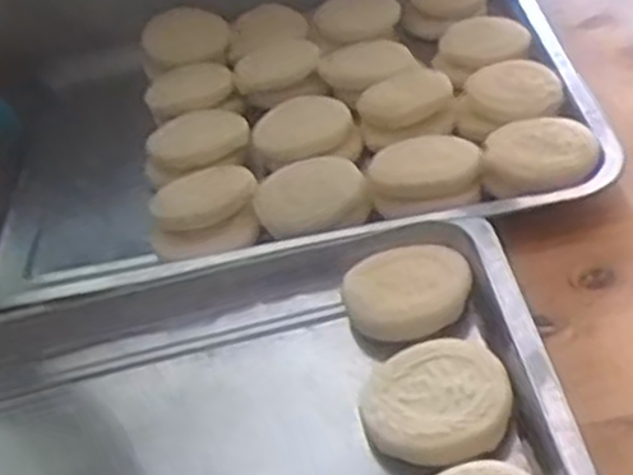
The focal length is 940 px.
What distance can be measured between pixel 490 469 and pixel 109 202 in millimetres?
377

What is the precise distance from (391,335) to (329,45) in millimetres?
327

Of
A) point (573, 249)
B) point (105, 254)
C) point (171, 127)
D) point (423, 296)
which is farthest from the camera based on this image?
point (171, 127)

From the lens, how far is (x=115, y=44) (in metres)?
0.816

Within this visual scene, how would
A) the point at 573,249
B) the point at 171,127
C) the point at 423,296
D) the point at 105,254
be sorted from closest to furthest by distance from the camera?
the point at 423,296
the point at 573,249
the point at 105,254
the point at 171,127

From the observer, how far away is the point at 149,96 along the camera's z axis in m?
0.747

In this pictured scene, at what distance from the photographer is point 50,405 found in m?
0.525

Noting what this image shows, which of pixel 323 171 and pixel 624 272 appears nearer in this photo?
pixel 624 272

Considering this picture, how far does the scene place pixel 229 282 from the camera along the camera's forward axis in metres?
0.551

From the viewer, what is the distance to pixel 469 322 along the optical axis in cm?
49.8

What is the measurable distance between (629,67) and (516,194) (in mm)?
198

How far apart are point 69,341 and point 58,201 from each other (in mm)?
170

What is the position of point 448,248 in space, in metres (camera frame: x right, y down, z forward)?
(0.074, 0.006, 0.522)

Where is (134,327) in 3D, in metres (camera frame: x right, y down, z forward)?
(-0.104, 0.051, 0.550)

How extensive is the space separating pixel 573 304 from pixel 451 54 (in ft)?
0.812

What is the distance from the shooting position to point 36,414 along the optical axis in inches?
20.53

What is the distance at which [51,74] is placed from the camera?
82.2 cm

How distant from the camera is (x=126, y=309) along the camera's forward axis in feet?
1.823

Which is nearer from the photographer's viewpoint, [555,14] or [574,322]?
[574,322]

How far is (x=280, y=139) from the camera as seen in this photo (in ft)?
2.103

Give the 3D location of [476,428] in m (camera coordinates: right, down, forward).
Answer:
(0.073, 0.086, 0.423)

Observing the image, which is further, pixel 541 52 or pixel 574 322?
pixel 541 52

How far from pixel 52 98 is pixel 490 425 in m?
0.539
